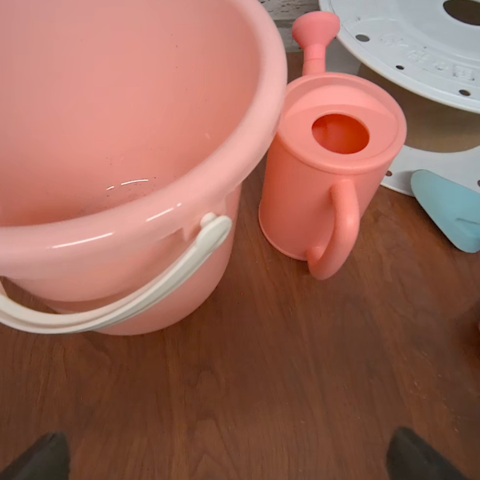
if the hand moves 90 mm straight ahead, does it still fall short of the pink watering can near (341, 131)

yes

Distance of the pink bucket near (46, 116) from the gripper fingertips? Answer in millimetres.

around 259 mm

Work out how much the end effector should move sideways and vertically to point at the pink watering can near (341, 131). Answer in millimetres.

right 83 mm; up 51 mm

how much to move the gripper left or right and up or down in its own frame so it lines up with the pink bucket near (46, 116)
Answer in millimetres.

left 140 mm; up 59 mm

